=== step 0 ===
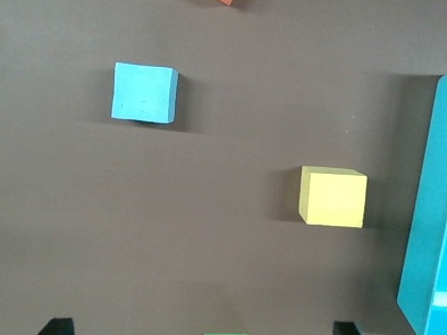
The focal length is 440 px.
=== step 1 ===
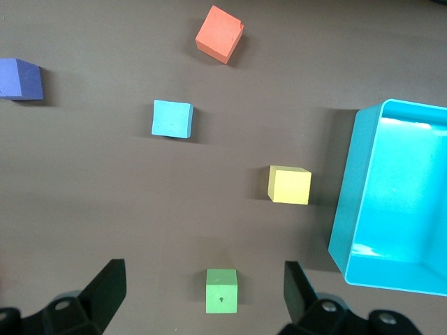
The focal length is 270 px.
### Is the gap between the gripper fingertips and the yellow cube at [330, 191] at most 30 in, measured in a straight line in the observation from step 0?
yes

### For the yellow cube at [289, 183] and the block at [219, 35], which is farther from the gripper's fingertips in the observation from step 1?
the block

